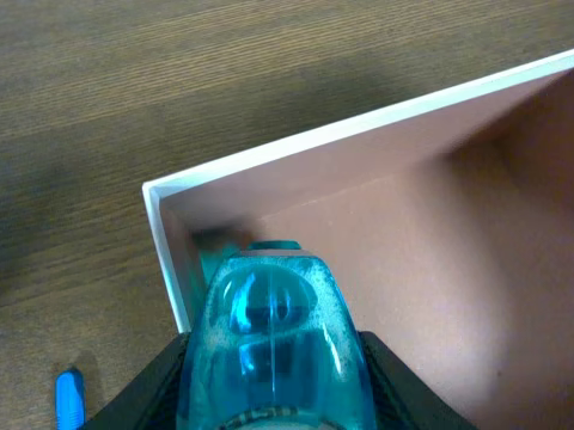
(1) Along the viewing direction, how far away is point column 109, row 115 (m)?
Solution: Around 0.238 m.
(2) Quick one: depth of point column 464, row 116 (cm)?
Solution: It's 17.2 cm away.
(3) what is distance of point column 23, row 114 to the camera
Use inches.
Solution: 9.3 in or so.
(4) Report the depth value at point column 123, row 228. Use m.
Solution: 0.220 m.
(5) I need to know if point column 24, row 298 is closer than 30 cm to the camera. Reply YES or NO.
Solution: YES.
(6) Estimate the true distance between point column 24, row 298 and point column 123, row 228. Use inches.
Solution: Roughly 2.5 in.
